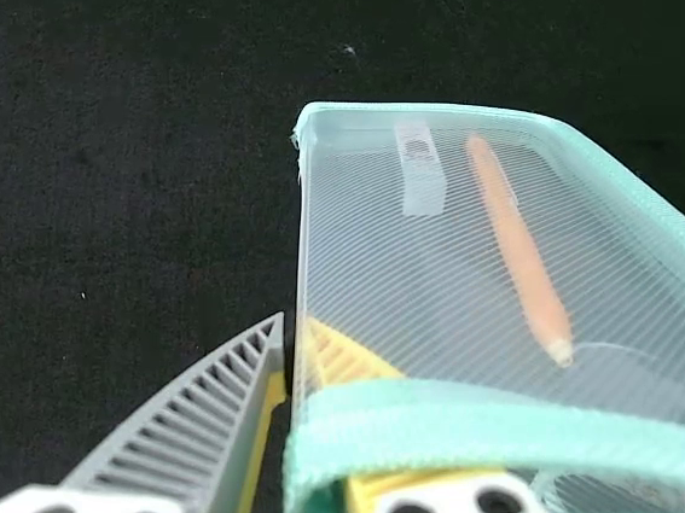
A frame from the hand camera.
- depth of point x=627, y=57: 30.3 cm.
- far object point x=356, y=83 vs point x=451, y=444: Point x=356, y=83.
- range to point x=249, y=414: 10.3 cm.
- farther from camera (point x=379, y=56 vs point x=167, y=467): Point x=379, y=56.
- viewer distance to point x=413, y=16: 33.1 cm.
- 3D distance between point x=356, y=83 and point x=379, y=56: 2.3 cm.
